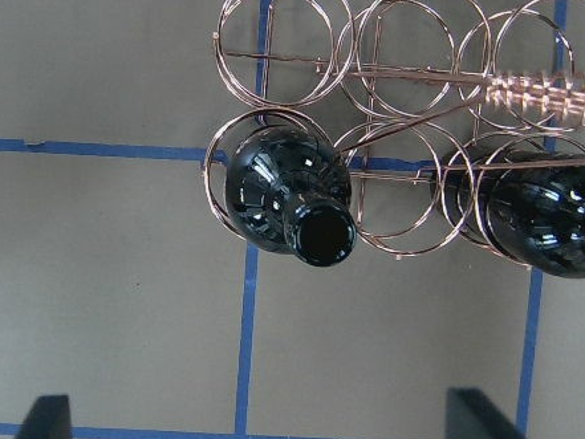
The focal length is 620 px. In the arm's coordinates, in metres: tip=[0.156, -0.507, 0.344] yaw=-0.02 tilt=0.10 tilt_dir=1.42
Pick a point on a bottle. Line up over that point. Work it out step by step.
Bottle: at (287, 174)
Where the gripper would land: (219, 242)
Gap right in the picture ≈ 0.033 m
Gap up in the picture ≈ 0.057 m
Picture right, in the arm's axes = (cos(yaw), sin(yaw)) = (cos(-0.02), sin(-0.02)) = (1.000, -0.020)
Picture up, in the arm's axes = (-sin(yaw), cos(yaw)) = (0.020, 1.000)
Move = gap right * picture right + gap up * picture up = 0.033 * (1.000, -0.020) + 0.057 * (0.020, 1.000) = (0.034, 0.056) m
New position = tip + move = (0.156, -0.507) + (0.034, 0.056) = (0.190, -0.451) m
Distance to move = sqrt(0.034^2 + 0.056^2) = 0.066 m
Lined up before the move (within 0.02 m)? 0.066 >= 0.02, so no
